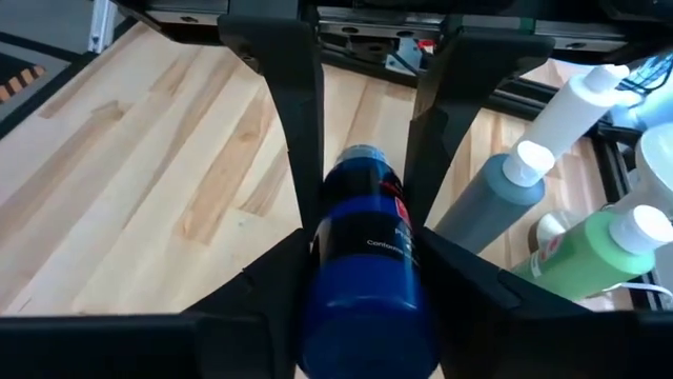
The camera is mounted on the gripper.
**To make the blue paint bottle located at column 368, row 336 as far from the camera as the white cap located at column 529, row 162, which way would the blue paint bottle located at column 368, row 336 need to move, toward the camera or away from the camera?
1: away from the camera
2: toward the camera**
1: away from the camera

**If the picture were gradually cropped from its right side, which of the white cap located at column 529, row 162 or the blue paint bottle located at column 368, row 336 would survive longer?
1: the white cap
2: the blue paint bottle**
2: the blue paint bottle

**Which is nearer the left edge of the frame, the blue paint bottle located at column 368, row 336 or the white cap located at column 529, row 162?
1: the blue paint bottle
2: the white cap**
1: the blue paint bottle

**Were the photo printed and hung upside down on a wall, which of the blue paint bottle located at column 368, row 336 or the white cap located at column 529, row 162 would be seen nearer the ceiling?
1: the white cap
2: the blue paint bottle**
2: the blue paint bottle

